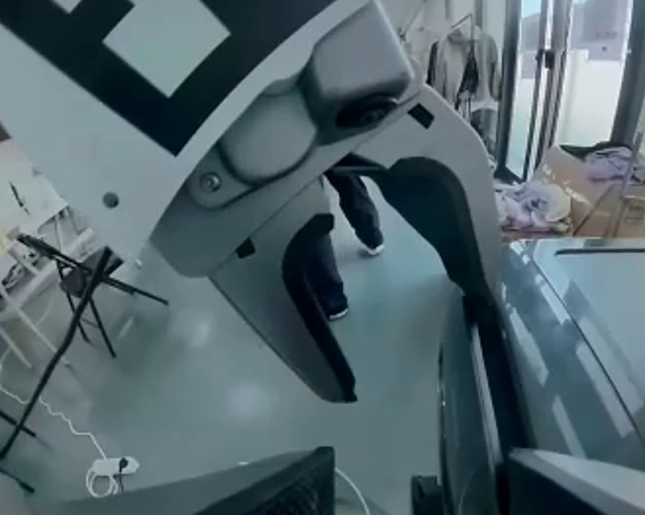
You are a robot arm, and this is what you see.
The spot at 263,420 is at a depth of 104.7 cm.
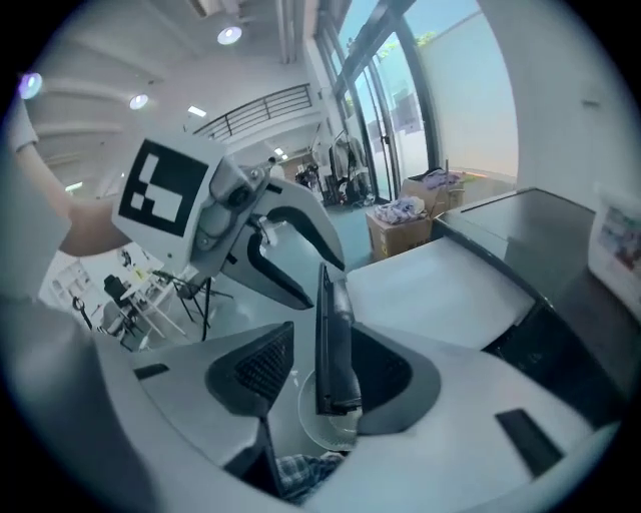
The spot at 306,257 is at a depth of 198.4 cm.
